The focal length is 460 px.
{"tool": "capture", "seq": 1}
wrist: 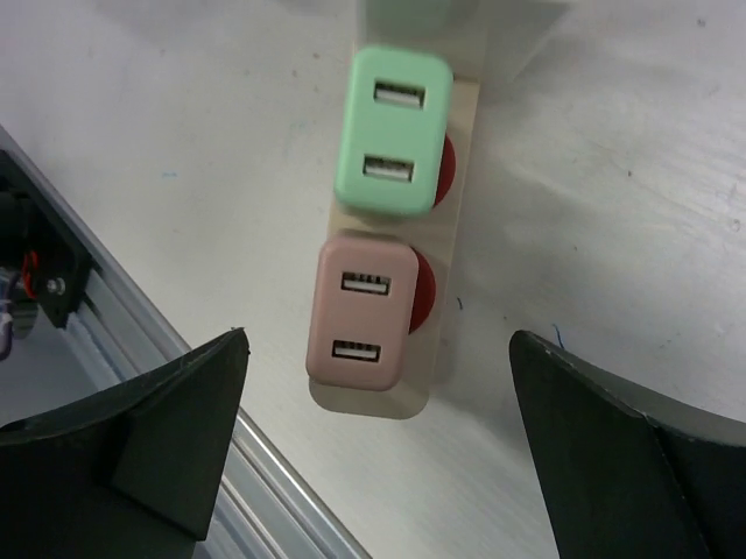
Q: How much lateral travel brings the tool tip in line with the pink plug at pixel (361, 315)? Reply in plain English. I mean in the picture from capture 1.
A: Roughly 4 millimetres left.
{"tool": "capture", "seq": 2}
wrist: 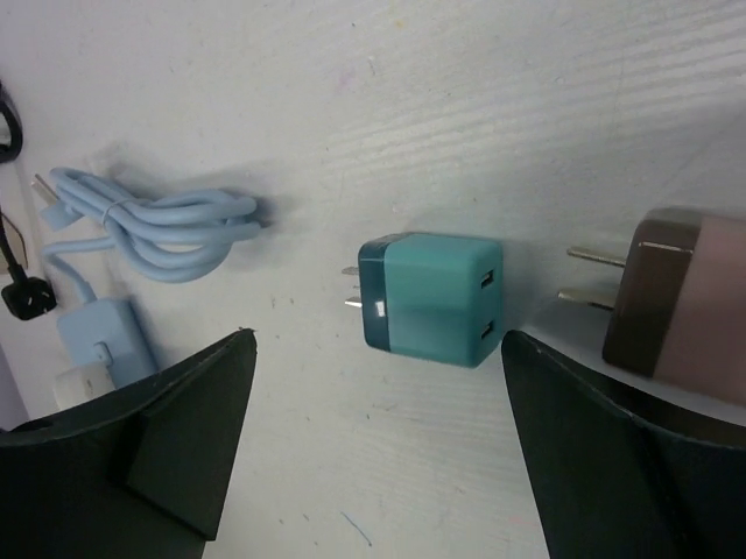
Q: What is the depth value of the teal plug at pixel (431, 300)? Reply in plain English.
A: 150 millimetres.
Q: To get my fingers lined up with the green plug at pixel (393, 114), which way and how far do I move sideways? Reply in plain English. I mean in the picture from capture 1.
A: 4 millimetres right to line up with the green plug at pixel (393, 114).
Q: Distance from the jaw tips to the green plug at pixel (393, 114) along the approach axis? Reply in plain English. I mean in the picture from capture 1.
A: I'd say 26 millimetres.
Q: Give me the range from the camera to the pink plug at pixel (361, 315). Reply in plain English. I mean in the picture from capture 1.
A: Around 128 millimetres.
